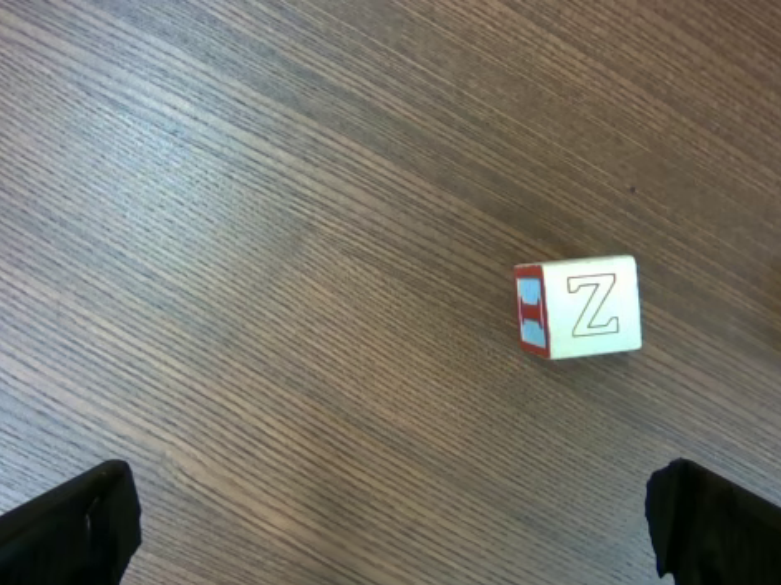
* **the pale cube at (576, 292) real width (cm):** 3.8
